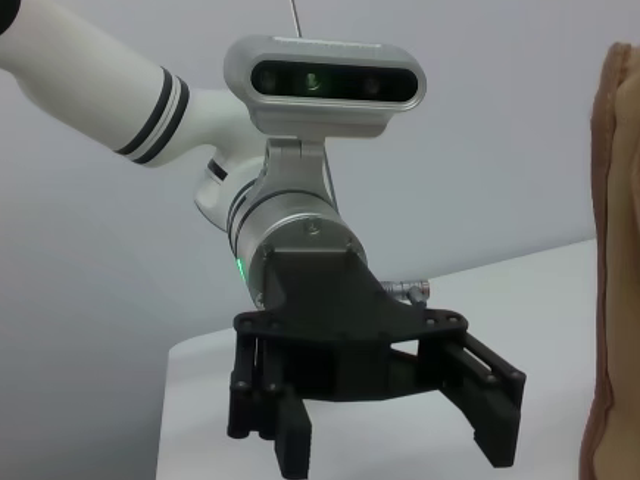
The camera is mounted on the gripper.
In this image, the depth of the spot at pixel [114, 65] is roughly 53 cm.
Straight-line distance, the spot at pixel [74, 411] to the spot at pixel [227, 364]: 21 cm.
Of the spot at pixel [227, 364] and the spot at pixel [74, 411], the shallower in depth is the spot at pixel [227, 364].
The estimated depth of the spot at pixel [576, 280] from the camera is 79 cm.
